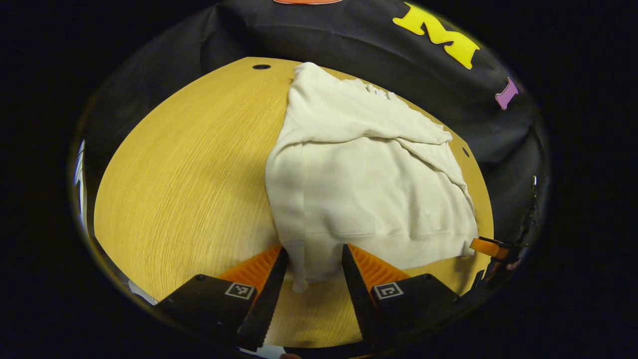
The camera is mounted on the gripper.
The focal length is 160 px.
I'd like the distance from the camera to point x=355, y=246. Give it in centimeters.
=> 13.4
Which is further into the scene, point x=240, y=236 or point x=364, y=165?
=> point x=364, y=165
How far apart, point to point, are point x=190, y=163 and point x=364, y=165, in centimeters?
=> 22.2
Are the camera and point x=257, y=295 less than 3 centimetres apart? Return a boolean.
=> False
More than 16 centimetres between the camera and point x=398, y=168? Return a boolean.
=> True
